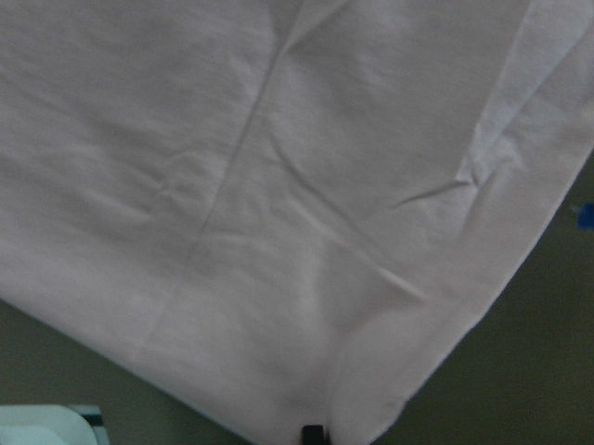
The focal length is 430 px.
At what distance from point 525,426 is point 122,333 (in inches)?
6.81

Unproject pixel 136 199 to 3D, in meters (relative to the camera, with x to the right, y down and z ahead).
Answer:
(-0.062, -0.008, 0.166)

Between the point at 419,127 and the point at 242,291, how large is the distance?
9.2cm

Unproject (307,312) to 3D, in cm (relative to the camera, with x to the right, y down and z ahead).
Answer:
(0.4, 3.7, 17.1)

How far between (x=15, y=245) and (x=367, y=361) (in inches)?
5.73

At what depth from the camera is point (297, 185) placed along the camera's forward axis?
0.162 m

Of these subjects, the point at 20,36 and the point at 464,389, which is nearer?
the point at 20,36

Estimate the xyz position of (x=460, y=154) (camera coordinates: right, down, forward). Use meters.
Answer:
(0.059, -0.024, 0.155)

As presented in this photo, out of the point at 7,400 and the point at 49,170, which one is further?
the point at 7,400

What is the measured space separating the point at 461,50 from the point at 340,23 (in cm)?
4.2

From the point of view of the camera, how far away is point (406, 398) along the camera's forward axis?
156 mm

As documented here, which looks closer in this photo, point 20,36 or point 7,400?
point 20,36

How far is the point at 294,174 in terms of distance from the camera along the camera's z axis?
161 mm

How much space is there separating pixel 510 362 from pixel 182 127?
6.28 inches

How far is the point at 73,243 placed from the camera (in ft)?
0.563

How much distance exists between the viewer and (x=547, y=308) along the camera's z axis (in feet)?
0.549

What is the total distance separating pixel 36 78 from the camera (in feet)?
0.511

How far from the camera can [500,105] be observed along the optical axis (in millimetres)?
150

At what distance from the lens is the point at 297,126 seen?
0.155 m

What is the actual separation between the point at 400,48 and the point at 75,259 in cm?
14.7

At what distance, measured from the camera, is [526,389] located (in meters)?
0.177

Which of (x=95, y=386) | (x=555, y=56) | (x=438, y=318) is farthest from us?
(x=95, y=386)

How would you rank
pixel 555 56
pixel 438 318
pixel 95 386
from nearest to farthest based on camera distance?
pixel 555 56 → pixel 438 318 → pixel 95 386
